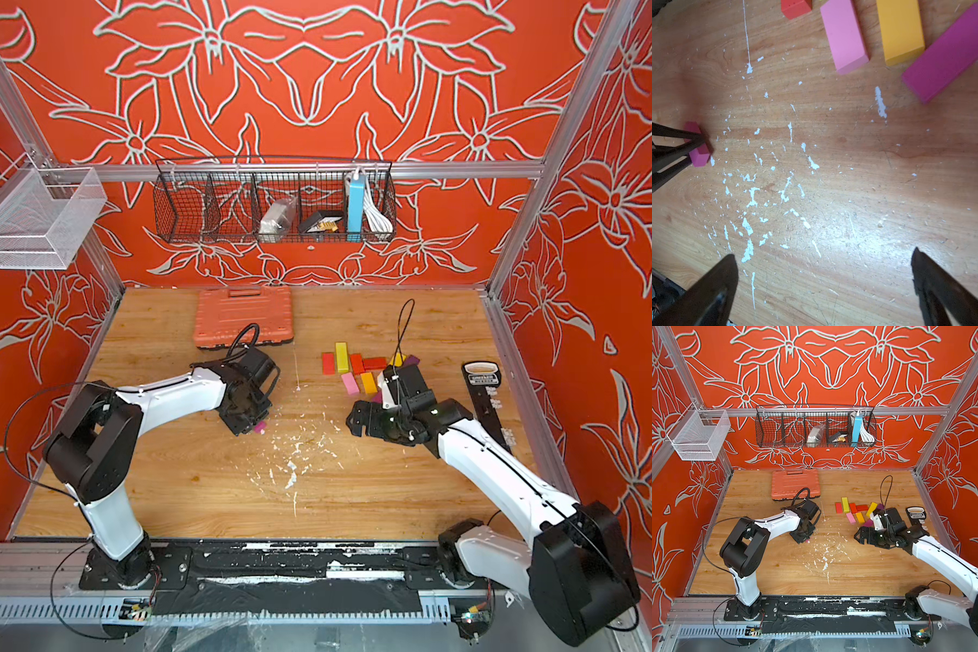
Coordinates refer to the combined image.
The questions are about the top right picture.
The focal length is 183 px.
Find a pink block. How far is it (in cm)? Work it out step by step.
Location: (845, 36)
Edges: (828, 39), (860, 30)
Span in the image = √((860 − 828)² + (39 − 30)²) = 33 px
Physical span ≈ 3.0 cm
Depth = focal length × physical span / span in the image = 183 × 3.0 / 33 = 16.6 cm
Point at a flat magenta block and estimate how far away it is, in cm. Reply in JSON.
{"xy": [953, 54], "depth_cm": 13.1}
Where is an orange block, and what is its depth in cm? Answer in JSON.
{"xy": [900, 30], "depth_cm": 14.5}
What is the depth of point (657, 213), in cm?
36.9
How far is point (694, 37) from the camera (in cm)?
29.0
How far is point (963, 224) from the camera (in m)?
0.14
